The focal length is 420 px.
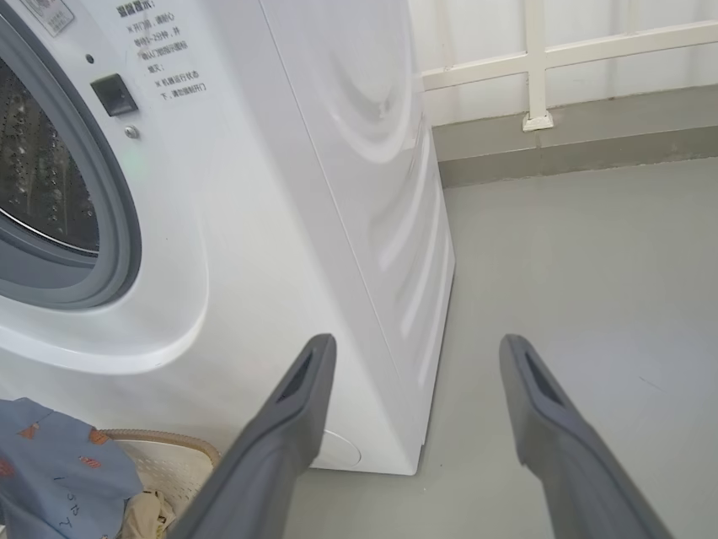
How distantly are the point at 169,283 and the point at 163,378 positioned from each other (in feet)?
0.420

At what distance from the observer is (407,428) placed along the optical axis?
0.429 metres

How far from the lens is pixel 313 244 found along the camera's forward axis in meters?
0.274

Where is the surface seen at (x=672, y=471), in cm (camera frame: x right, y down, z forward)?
(31.4, 20.3, 37.6)

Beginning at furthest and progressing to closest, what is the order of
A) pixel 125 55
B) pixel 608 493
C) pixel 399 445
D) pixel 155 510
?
pixel 155 510 → pixel 399 445 → pixel 125 55 → pixel 608 493

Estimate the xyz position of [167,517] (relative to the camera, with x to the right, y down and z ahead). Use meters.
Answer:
(-0.221, 0.287, 0.493)

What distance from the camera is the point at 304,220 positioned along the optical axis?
26.5 centimetres

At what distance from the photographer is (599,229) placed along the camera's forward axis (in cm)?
69.8

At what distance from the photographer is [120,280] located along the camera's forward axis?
37.7cm

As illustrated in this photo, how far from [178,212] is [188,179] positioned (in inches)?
1.77

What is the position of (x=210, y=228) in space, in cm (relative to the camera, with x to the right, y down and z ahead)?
(-9.6, -2.7, 28.2)

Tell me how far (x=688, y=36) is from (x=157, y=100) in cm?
99.4

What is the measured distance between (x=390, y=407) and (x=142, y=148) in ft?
0.945

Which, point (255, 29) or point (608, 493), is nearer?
point (608, 493)

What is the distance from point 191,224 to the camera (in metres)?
0.297

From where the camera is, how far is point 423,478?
46.3 centimetres

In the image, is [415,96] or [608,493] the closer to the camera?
[608,493]

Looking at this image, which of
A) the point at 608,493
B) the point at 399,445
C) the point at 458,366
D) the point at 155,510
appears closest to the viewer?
the point at 608,493

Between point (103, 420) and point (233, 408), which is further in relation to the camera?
point (103, 420)

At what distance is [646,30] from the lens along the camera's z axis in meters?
0.784

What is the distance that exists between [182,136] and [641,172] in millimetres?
876

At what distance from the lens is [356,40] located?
0.343 meters

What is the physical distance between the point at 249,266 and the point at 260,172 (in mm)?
77
